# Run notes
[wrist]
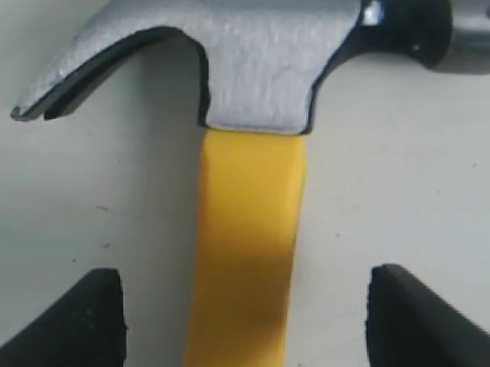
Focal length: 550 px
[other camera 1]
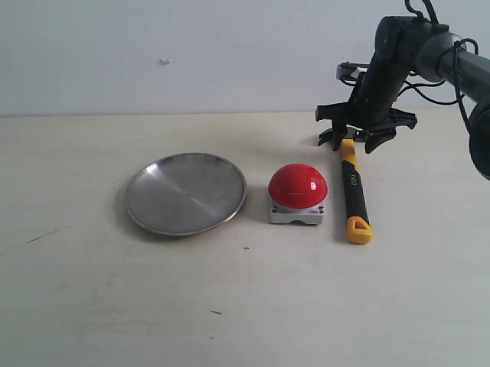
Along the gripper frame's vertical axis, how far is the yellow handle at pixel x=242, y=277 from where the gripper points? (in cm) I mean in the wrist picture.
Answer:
0.5 centimeters up
